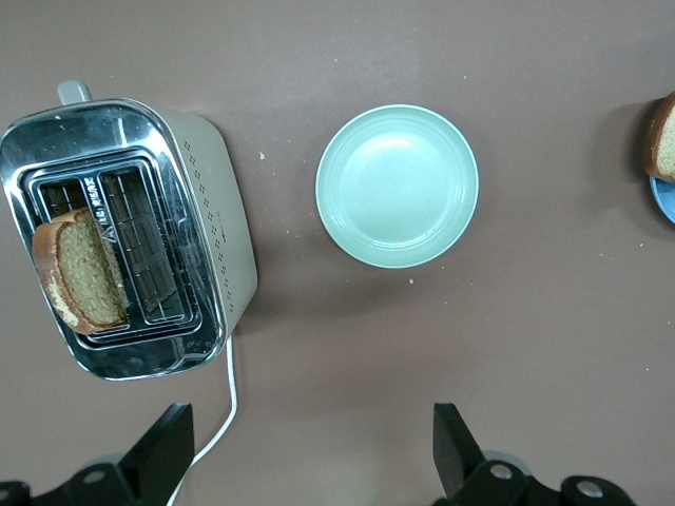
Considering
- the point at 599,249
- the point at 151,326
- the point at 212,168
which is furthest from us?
the point at 599,249

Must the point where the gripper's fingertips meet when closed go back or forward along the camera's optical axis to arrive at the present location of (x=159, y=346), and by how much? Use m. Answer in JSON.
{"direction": "forward", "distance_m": 0.213}

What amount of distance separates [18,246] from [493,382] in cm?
68.4

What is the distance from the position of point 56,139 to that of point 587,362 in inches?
27.26

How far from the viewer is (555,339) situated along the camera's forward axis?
58.1cm

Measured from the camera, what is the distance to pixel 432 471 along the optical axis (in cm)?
63.7

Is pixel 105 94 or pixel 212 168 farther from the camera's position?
pixel 105 94

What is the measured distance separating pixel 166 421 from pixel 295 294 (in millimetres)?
425

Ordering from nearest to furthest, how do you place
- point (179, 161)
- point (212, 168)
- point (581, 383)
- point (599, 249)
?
point (179, 161), point (212, 168), point (599, 249), point (581, 383)

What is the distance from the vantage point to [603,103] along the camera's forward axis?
500 mm

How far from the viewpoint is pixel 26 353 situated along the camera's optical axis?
1.894 ft

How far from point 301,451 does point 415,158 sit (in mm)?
464

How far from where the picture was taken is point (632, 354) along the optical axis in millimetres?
589

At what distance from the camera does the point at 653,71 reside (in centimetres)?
49.0

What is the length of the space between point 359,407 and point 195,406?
0.796ft

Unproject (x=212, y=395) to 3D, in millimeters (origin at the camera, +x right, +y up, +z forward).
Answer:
(-189, -203, 598)

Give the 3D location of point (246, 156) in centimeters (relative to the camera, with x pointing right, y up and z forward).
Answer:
(-11.9, 12.7, 51.2)

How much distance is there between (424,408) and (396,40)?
50.2 centimetres

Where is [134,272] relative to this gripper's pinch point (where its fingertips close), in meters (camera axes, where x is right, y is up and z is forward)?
(-0.176, 0.049, 0.203)

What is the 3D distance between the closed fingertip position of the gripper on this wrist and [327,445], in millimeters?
510

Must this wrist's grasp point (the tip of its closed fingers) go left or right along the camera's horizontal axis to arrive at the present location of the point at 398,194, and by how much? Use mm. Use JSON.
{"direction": "right", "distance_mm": 83}

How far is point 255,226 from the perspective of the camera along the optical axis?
0.534 m

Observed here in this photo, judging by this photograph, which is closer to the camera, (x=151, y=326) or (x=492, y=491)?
(x=492, y=491)

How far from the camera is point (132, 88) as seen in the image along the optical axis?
48.9 cm

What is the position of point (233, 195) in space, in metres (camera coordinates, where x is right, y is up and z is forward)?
(-0.125, 0.073, 0.477)

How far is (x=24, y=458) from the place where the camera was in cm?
62.2

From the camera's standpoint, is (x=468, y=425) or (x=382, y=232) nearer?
(x=382, y=232)
